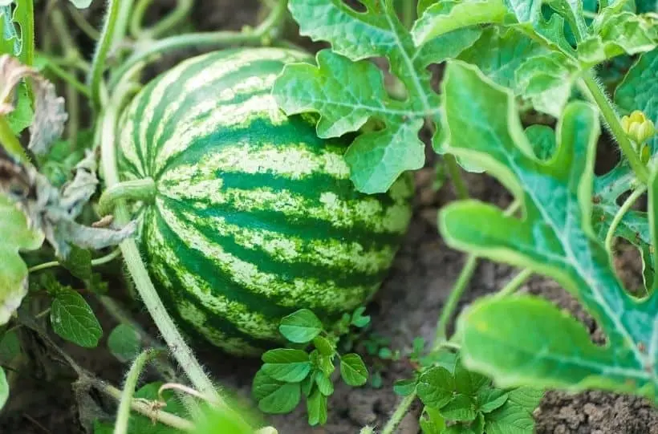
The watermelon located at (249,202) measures 21.8 cm across.
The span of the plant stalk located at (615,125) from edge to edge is 0.9 cm.
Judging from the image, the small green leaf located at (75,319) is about 4.5 cm long.
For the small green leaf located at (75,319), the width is 3.0 cm.
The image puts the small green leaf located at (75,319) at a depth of 80.2 cm.
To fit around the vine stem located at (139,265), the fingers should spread 1.1 cm.
